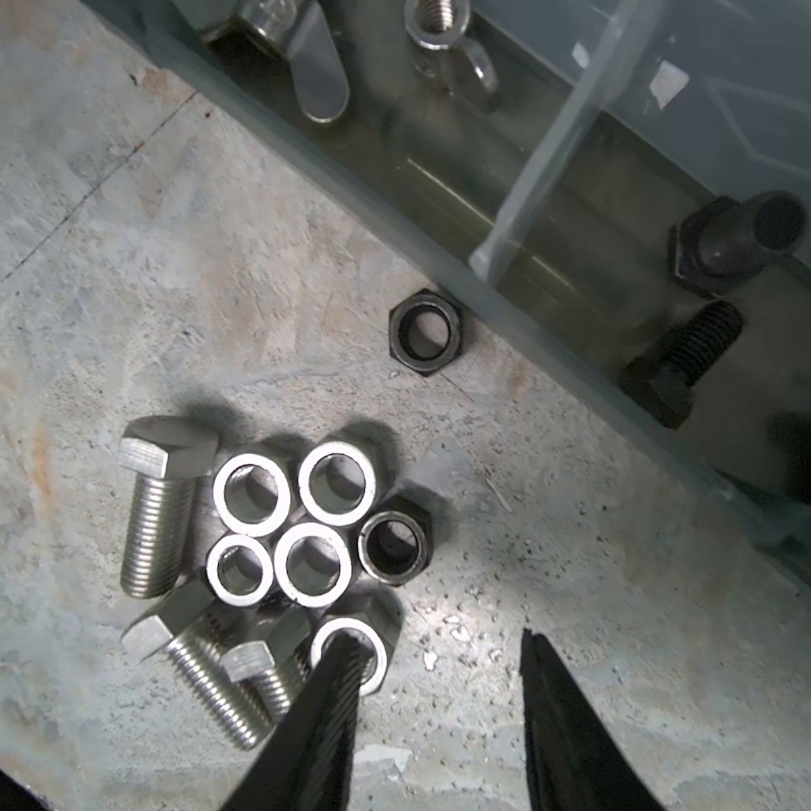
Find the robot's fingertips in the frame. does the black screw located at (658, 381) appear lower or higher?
In the frame, the black screw located at (658, 381) appears higher than the robot's fingertips.
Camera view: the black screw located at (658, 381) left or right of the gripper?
Right, as far as I can tell.
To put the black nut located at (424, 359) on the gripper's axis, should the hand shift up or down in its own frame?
Move up.
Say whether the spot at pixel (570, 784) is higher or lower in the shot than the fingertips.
The spot at pixel (570, 784) is lower in the shot.
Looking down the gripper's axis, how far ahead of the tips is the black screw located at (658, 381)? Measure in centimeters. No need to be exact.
I'd say 4 centimeters.
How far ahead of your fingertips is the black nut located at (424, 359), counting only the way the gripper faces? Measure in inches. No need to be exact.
2 inches forward.
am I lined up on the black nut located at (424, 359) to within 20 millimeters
nope
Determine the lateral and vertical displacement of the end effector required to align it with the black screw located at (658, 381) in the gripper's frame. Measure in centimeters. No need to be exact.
It's 6 centimeters right and 4 centimeters up.
